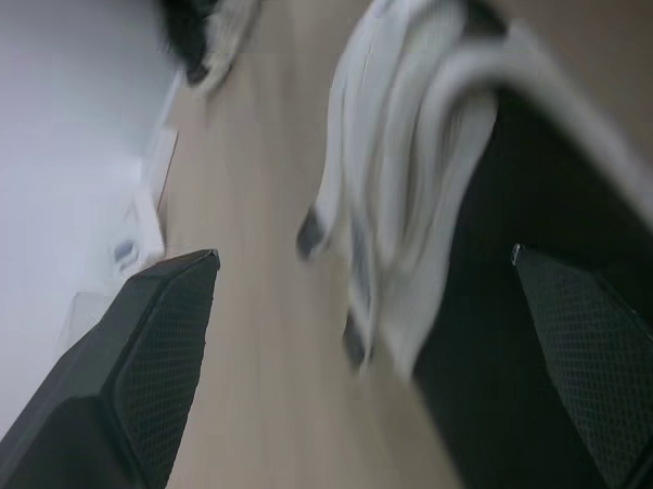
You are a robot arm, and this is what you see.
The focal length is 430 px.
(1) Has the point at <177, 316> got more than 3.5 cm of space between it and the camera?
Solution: yep
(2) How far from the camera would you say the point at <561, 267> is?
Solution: 8.1 cm
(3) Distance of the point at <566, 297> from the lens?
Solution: 7.9 cm
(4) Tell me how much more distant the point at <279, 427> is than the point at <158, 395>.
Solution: 16.7 cm
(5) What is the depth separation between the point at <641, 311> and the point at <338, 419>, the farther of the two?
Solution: 12.7 cm
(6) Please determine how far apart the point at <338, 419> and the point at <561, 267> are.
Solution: 13.9 cm
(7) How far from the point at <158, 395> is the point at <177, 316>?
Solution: 1.4 cm
